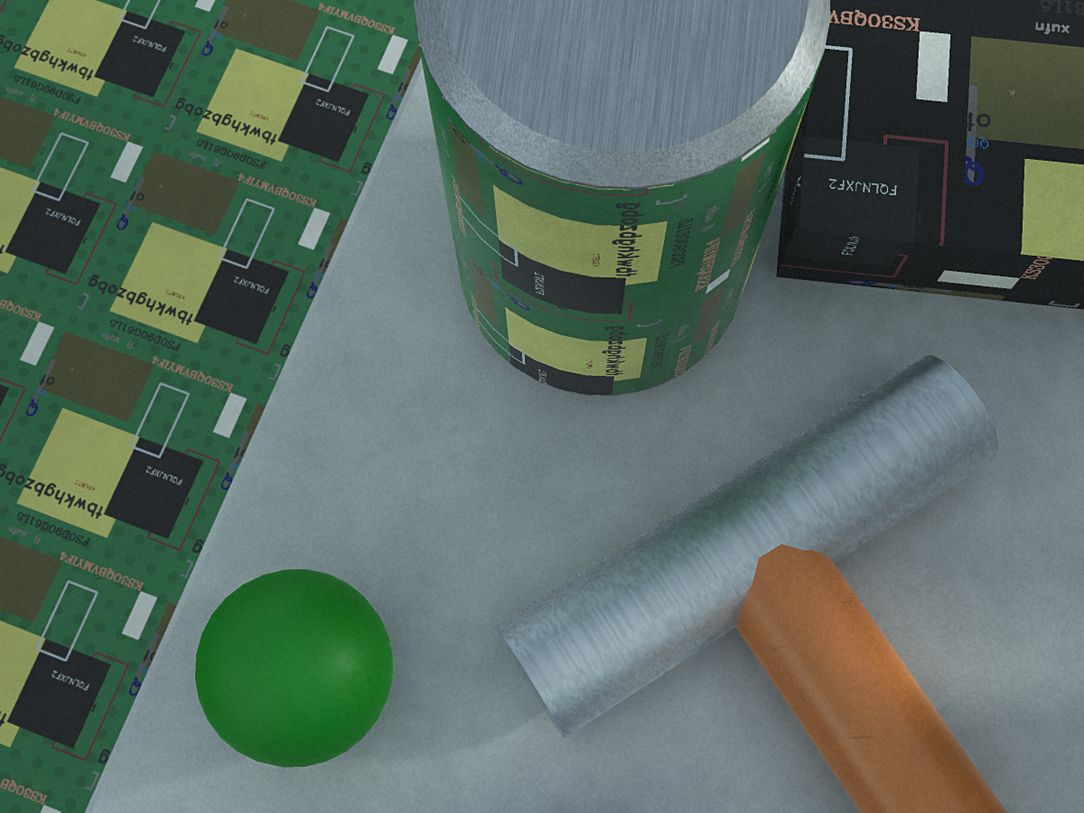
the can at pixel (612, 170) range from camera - 9 inches
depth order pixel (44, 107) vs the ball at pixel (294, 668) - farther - pixel (44, 107)
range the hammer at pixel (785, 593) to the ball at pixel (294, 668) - 4 inches
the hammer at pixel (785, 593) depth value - 12 inches
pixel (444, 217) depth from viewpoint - 14 inches
